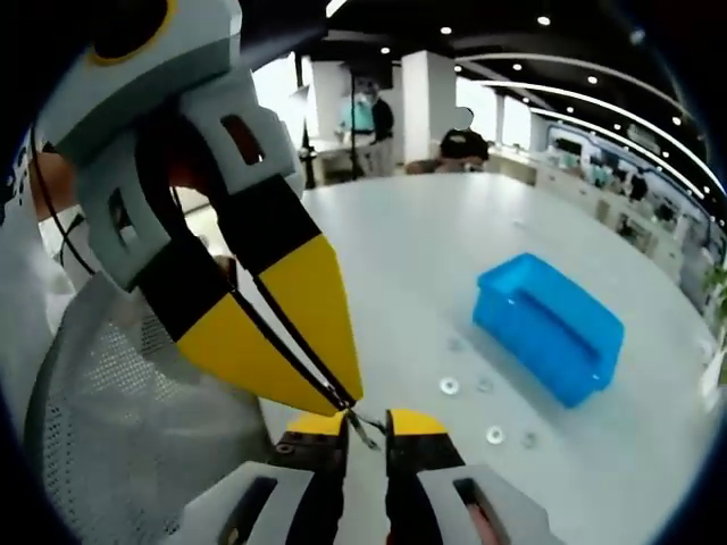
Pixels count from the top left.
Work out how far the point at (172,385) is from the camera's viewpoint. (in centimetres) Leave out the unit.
17.8
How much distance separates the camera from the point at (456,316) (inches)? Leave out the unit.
9.9
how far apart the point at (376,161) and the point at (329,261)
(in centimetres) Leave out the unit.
244.5
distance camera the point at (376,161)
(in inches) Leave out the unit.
84.8
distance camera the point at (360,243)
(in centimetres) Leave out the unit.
38.5
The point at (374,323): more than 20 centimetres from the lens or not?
Yes.
